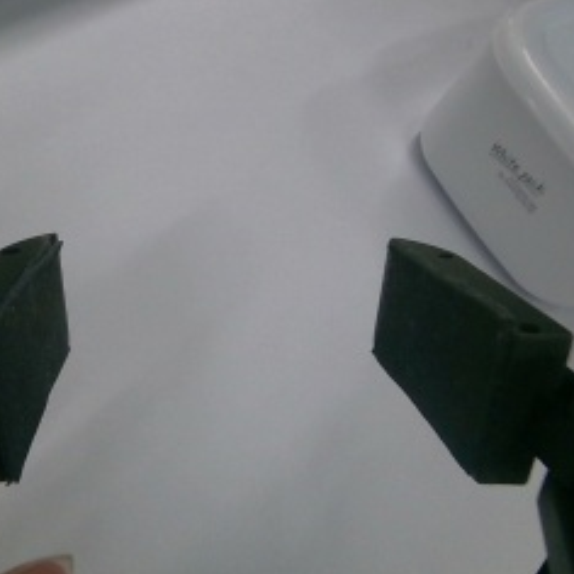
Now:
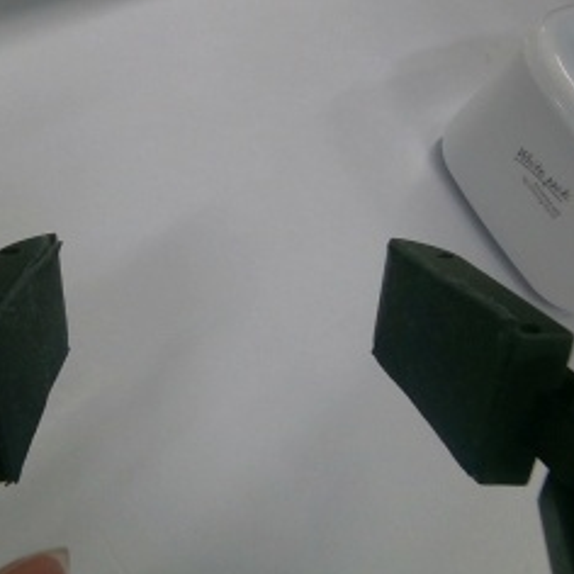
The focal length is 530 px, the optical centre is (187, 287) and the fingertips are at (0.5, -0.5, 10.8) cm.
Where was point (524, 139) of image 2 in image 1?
[497, 134]
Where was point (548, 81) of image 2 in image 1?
[517, 76]
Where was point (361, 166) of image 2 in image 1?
[340, 166]
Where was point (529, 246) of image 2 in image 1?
[509, 241]
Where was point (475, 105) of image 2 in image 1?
[449, 101]
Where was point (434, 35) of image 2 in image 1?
[406, 30]
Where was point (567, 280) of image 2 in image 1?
[548, 274]
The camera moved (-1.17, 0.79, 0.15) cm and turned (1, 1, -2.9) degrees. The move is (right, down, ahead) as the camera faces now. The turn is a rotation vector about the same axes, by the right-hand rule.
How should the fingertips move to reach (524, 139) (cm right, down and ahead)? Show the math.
Same point in image 1: (497, 134)
Lens distortion: small
Without the rotation = (497, 134) rotated by (-1, -1, 2.9) degrees = (490, 161)
Disparity in x = 490 - 524 = -34 px
Pixels from centre = 490 - 187 = 303 px
Depth = (focal length * move right - pixels from centre * move ahead) / disparity = (530 * (-1.17) - 303 * 0.15) / (-34) = (-620.1 - 45.45) / (-34) = -665.55 / (-34) = 19.6 cm
Right of the camera = (x - centre x) * depth / focal length = (524 - 187) * 19.6 / 530 = 12.5 cm
Down from the camera = (y - centre y) * depth / focal length = (139 - 287) * 19.6 / 530 = -5.5 cm
From the fingertips = (right, down, depth) - fingertips = (12.5, -5.5, 19.6) - (0.5, -0.5, 10.8) = (12.0, -5.0, 8.8) cm
Between the fingers? no
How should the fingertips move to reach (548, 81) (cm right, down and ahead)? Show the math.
Same point in image 1: (517, 76)
Lens distortion: small
Without the rotation = (517, 76) rotated by (-1, -1, 2.9) degrees = (512, 105)
Disparity in x = 512 - 548 = -36 px
Pixels from centre = 512 - 187 = 325 px
Depth = (focal length * move right - pixels from centre * move ahead) / disparity = (530 * (-1.17) - 325 * 0.15) / (-36) = (-620.1 - 48.75) / (-36) = -668.85 / (-36) = 18.6 cm
Right of the camera = (x - centre x) * depth / focal length = (548 - 187) * 18.6 / 530 = 12.7 cm
Down from the camera = (y - centre y) * depth / focal length = (81 - 287) * 18.6 / 530 = -7.2 cm
From the fingertips = (right, down, depth) - fingertips = (12.7, -7.2, 18.6) - (0.5, -0.5, 10.8) = (12.2, -6.7, 7.8) cm
Between the fingers? no
